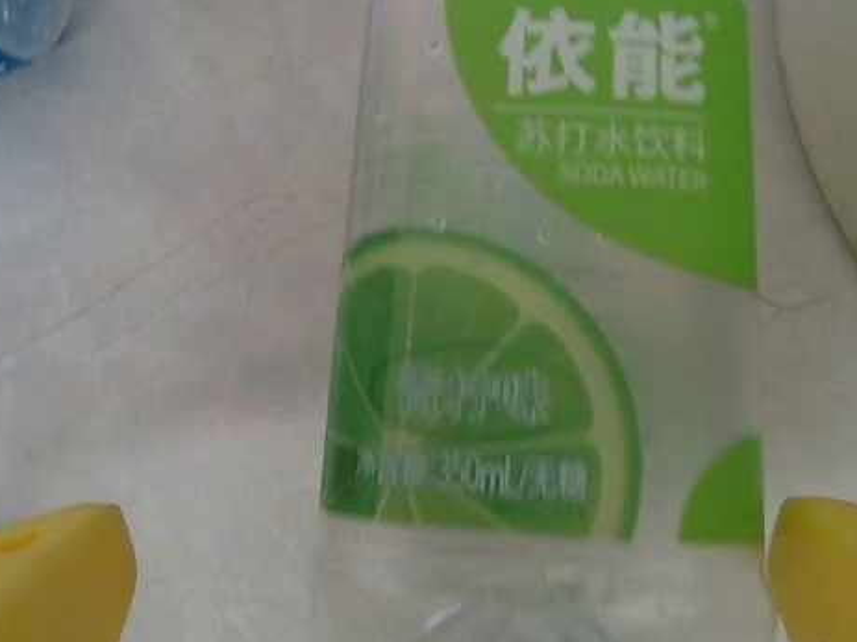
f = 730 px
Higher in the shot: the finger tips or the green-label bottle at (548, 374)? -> the green-label bottle at (548, 374)
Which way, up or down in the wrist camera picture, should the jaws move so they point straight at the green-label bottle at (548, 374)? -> up
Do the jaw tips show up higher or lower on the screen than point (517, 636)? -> higher
